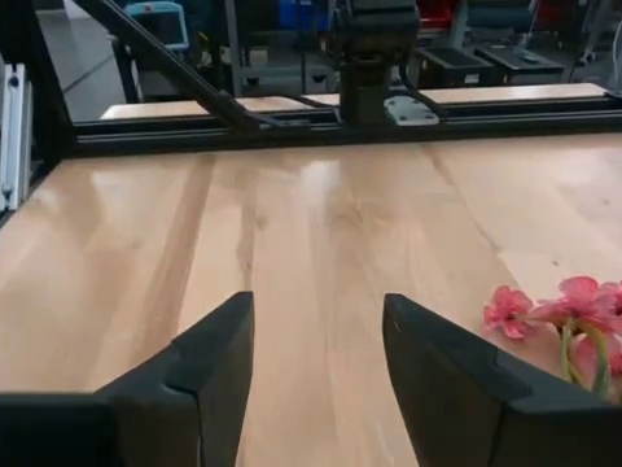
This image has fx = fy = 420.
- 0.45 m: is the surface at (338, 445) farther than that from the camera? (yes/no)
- no
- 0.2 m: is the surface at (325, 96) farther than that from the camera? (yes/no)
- yes
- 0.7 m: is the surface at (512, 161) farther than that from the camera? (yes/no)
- no
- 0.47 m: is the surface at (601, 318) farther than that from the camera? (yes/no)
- no
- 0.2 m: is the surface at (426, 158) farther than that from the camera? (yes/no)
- yes
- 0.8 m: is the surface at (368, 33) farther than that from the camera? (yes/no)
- no
